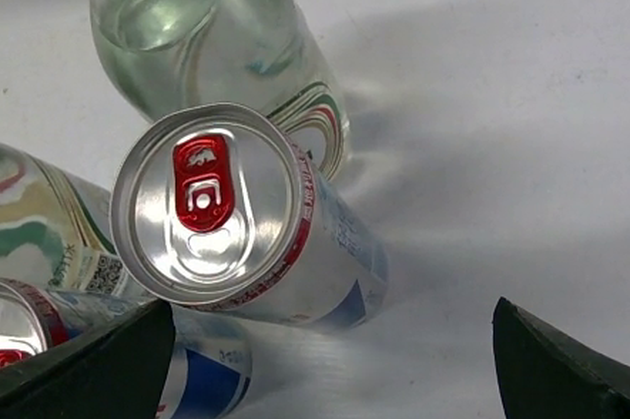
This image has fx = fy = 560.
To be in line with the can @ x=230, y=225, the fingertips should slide 2.4 centimeters to the left.
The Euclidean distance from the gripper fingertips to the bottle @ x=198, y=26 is 8.8 centimeters.
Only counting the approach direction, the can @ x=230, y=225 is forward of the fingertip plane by 0.9 centimeters.
